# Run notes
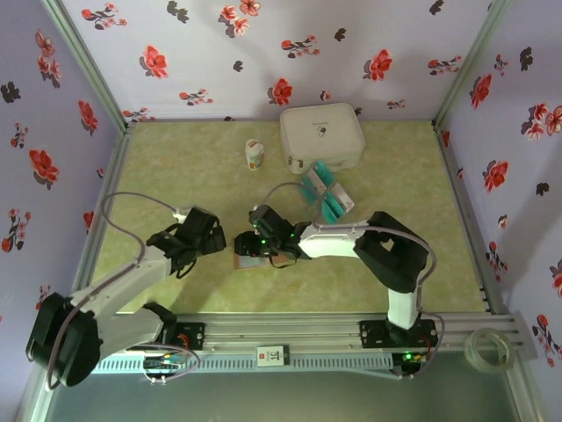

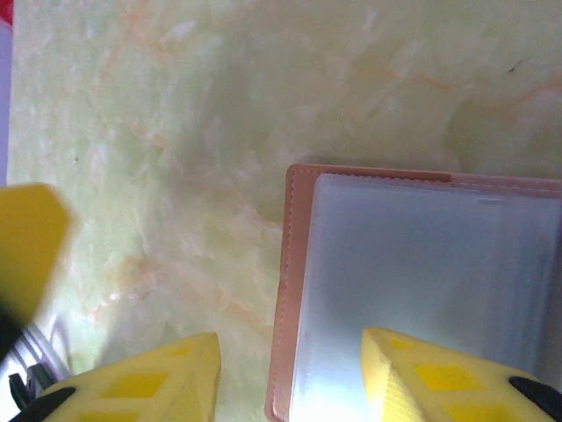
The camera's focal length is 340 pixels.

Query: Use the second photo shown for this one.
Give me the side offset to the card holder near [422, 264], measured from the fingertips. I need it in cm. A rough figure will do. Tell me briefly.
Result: For the card holder near [422, 264]: 4 cm to the right.
